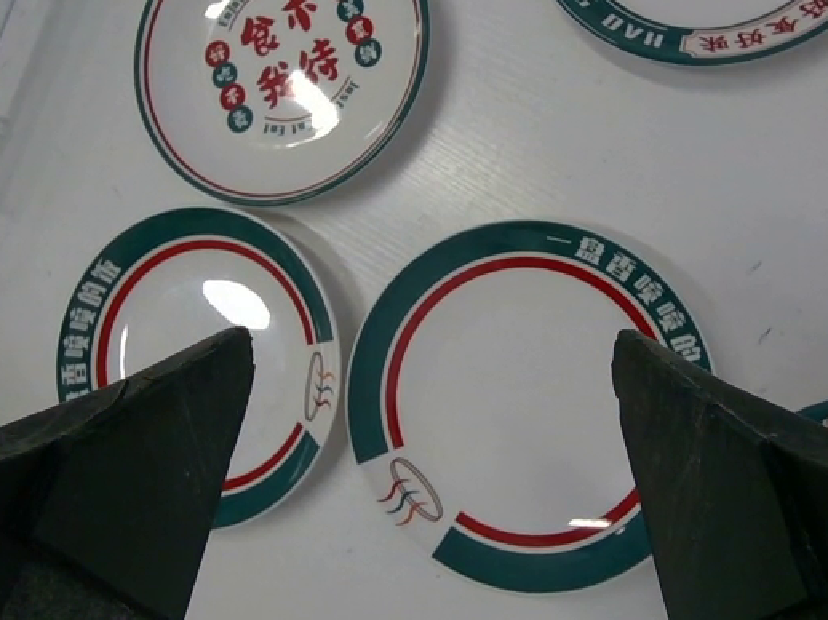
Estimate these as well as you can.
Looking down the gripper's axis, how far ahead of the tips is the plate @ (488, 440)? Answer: 6.9 cm
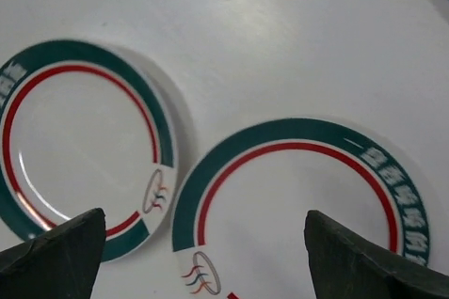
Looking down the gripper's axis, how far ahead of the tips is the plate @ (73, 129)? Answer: 16.3 cm
